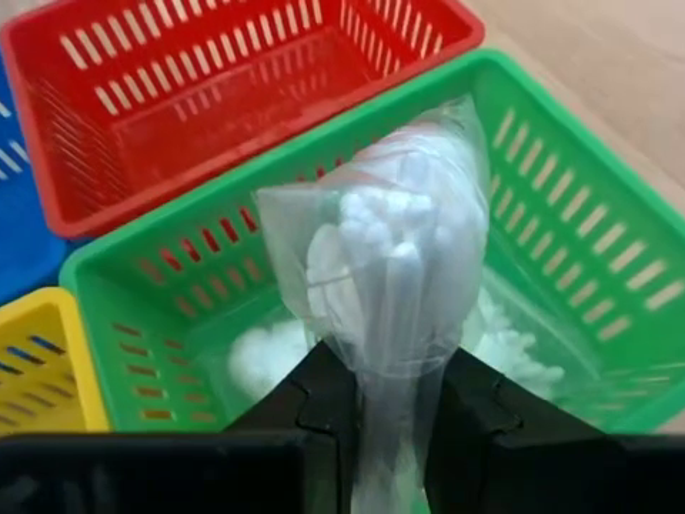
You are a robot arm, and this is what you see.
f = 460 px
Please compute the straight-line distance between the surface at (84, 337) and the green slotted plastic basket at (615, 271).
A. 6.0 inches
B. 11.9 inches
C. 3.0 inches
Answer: A
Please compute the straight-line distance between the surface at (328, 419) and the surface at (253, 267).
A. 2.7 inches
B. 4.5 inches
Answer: B
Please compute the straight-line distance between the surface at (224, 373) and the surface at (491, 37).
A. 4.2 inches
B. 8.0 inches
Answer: B
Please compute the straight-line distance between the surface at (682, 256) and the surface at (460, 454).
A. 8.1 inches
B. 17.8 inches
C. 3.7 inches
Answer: C
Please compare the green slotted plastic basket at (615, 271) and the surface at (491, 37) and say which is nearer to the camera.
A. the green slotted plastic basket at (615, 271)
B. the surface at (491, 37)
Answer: A
